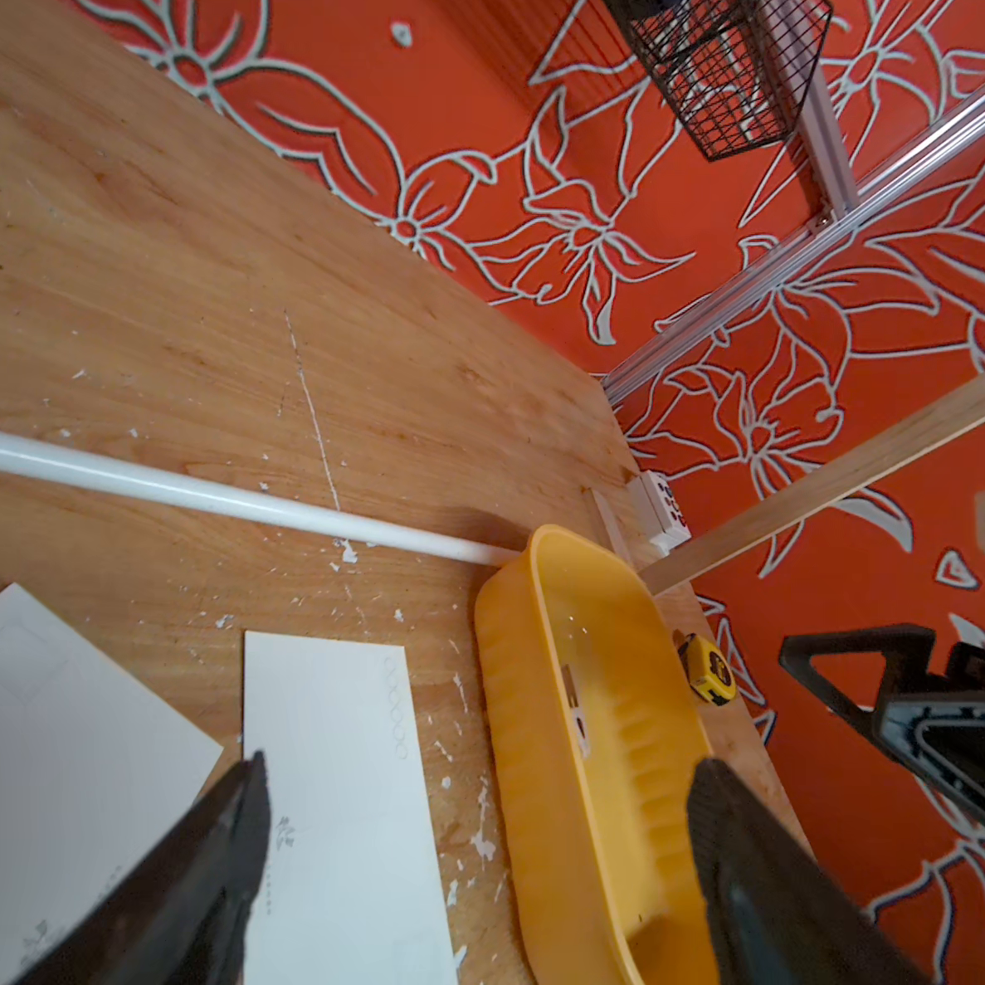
is the yellow tray at (574, 641) on the gripper's right side
Answer: Yes.
how far ahead along the gripper direction is the yellow tray at (574, 641)
Answer: Close to 0.27 metres.
